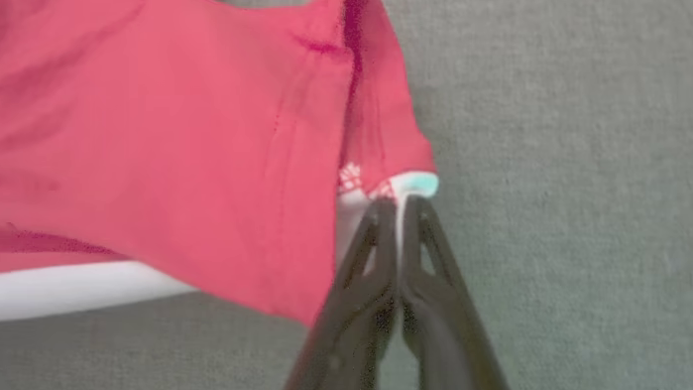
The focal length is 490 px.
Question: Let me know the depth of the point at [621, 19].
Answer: 7.5 in

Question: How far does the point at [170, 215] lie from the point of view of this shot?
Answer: 7.0 in

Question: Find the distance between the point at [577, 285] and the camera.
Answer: 7.0 in

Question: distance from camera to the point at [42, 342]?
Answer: 9.4 in

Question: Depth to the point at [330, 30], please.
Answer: 7.3 in

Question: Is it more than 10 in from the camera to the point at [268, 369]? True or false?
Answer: false

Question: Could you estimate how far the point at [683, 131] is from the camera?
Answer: 6.9 in

